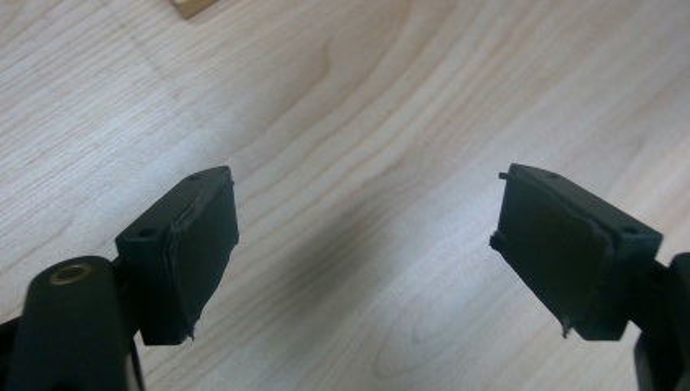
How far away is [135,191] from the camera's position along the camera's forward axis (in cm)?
14.9

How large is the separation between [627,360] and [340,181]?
15.4 centimetres

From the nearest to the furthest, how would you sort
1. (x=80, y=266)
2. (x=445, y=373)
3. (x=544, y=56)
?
(x=80, y=266) → (x=445, y=373) → (x=544, y=56)

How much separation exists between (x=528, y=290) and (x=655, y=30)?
15.8cm

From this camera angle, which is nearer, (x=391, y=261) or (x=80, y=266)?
(x=80, y=266)

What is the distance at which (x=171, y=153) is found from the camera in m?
0.15

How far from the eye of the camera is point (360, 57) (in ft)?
0.55

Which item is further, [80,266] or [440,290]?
[440,290]

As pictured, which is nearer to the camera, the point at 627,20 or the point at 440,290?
the point at 440,290

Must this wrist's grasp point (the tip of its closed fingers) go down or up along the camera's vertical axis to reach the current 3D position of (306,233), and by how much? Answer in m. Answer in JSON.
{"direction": "down", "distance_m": 0.021}

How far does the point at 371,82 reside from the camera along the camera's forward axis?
0.547 ft

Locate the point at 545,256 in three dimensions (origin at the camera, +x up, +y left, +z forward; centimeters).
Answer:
(-1.5, -4.8, 8.5)

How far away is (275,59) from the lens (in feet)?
0.54

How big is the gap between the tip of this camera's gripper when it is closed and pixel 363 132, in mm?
60

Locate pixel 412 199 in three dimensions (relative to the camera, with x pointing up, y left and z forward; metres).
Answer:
(-0.002, -0.030, 0.160)

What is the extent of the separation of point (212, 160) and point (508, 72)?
14.8cm

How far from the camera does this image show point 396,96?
0.547 feet

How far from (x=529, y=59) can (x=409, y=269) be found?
0.402ft

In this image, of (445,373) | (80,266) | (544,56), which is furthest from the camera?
(544,56)

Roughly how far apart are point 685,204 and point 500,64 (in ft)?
0.38

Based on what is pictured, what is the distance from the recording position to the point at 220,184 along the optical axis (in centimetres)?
9.5

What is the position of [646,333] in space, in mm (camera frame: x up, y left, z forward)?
(-26, -56, 65)

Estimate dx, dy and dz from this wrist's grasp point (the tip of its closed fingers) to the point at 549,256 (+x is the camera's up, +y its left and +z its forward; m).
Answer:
(-0.019, -0.044, -0.024)

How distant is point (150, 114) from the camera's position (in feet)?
0.51

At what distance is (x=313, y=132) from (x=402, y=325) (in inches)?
3.67

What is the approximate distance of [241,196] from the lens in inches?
6.02

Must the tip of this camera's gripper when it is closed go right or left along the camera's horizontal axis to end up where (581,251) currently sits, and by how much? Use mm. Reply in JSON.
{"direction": "right", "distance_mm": 45}
